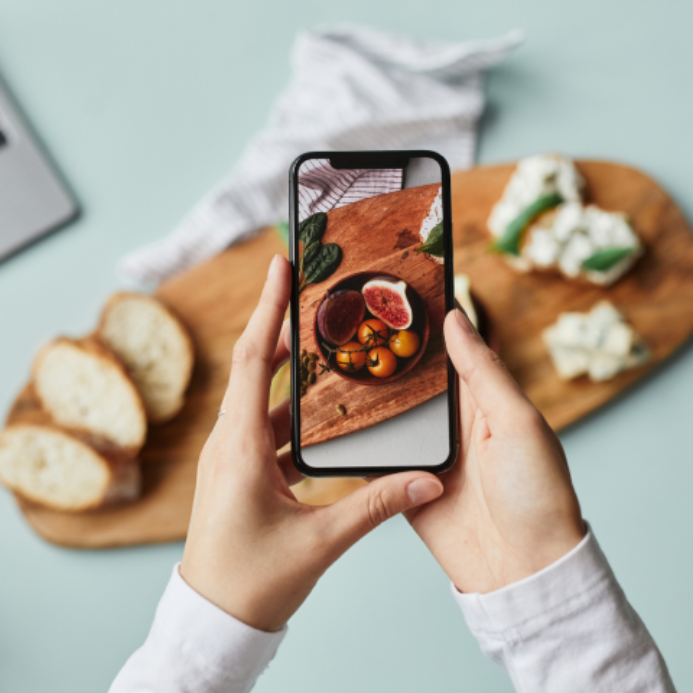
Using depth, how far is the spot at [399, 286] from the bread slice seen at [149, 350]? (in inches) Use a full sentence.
The Euclidean distance from the spot at [399, 286] to the bread slice seen at [149, 350] measures 9.1 inches.

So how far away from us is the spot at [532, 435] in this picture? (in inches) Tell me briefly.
The spot at [532, 435] sits 16.2 inches from the camera.

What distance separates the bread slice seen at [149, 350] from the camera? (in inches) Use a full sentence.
From the lens, the bread slice seen at [149, 350] is about 24.1 inches away.

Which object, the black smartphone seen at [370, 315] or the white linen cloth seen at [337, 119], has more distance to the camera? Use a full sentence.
Of the black smartphone seen at [370, 315] and the white linen cloth seen at [337, 119], the more remote from the camera is the white linen cloth.

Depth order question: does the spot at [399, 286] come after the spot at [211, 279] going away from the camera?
No

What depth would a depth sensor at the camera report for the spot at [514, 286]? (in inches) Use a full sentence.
Seen from the camera, the spot at [514, 286] lies at a depth of 23.8 inches.

